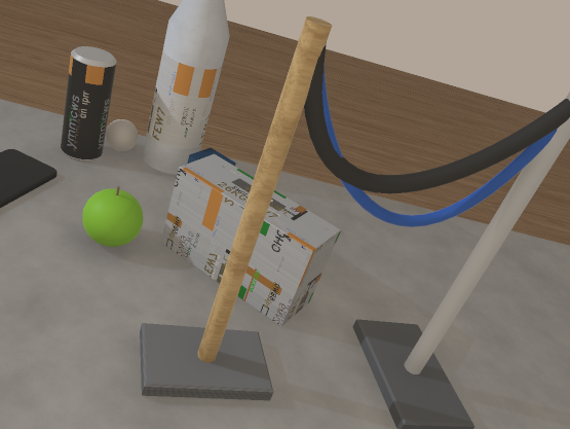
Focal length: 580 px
From the viewpoint of this photo, pixel (178,358) is 48.9 centimeters away.
The camera is separated from pixel (239,359) by 51.1 centimeters.
The vector from the bottle at (191,62) to pixel (224,372) has a length of 38.0 centimeters.
In camera coordinates, the ball at (121,135) has a depth of 75.4 centimeters.
The distance from the ball at (121,135) to the can at (87,103) is 7.7 centimeters.
Measured from the camera, the can at (87,103) is 68.6 centimeters away.
The 3D distance between pixel (378,362) and pixel (247,185) comes to 21.9 centimeters.
Of pixel (224,372) and the bottle at (191,62), the one with the larger depth is the bottle at (191,62).
